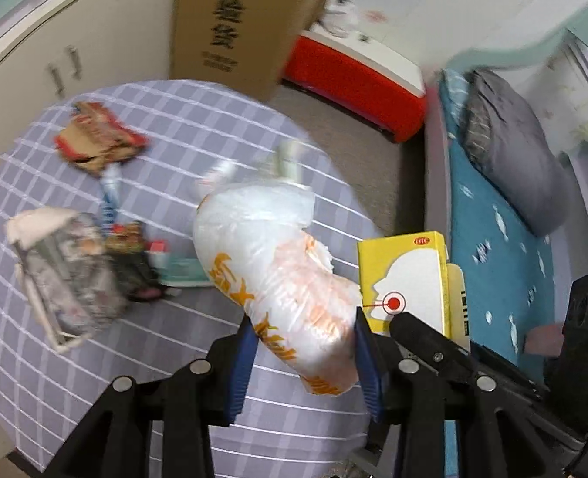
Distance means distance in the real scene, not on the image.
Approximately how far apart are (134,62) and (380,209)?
1.246 meters

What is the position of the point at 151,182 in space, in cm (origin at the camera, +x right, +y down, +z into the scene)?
(-15.4, -6.1, 25.6)

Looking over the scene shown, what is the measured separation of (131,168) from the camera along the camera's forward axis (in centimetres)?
25.2

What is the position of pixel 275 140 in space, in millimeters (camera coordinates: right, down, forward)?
(-24, -124, 320)

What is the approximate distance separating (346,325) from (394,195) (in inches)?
52.91

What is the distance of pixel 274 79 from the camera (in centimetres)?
96.0

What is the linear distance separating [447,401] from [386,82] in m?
1.370

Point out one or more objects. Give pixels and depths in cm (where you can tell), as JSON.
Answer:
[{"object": "teal cover", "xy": [496, 235], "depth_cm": 91.2}, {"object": "checked table", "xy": [60, 384]}, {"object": "tall brown cardboard box", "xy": [238, 22], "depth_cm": 67.1}, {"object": "red bench", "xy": [356, 83], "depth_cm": 114.2}]

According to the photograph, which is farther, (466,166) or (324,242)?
(466,166)

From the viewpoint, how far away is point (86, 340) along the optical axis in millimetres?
188

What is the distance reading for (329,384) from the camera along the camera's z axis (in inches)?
4.23

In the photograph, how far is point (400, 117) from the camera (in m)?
1.248

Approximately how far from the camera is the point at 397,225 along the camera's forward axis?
1267 millimetres

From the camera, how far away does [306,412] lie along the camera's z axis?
235mm

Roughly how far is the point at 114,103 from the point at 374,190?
1212 millimetres

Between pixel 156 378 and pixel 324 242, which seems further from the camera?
pixel 324 242

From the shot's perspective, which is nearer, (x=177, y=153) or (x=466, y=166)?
(x=177, y=153)

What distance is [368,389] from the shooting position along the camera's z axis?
78mm
